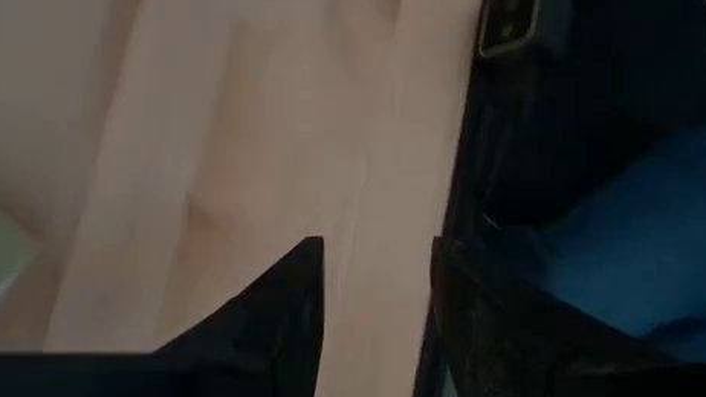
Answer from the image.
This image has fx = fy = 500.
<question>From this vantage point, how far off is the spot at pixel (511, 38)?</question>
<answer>About 29 cm</answer>
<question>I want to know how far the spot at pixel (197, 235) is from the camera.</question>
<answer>About 25 cm</answer>
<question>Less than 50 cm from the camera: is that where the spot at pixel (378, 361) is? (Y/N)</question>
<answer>Y</answer>
